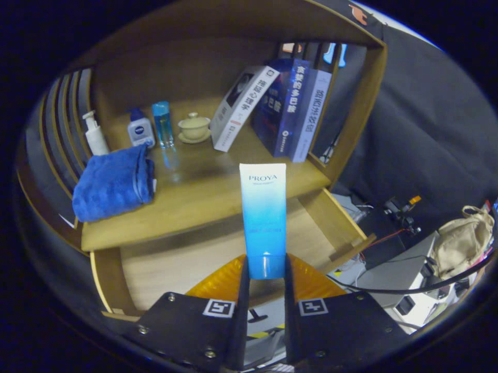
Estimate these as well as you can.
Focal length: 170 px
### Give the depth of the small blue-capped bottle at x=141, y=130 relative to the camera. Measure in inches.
About 11.6 in.

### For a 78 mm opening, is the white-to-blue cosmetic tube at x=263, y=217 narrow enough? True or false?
True.

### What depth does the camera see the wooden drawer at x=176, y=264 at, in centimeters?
About 27.1 cm.

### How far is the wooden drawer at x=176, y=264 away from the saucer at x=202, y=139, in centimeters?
About 33.7 cm.

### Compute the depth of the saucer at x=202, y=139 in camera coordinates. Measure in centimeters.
About 38.4 cm.

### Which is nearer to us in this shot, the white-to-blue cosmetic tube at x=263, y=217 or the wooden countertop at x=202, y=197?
The white-to-blue cosmetic tube.

